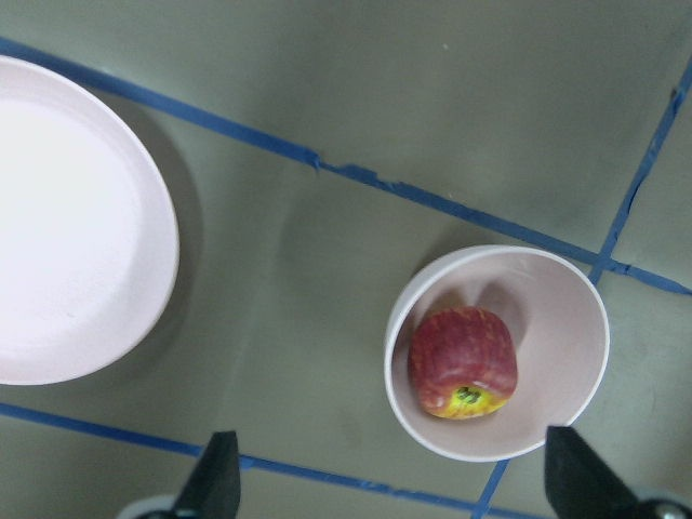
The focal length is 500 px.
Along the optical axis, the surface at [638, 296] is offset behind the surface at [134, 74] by nine centimetres.
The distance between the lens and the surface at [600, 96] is thirty-five centimetres.
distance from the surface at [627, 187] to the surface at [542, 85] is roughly ten centimetres
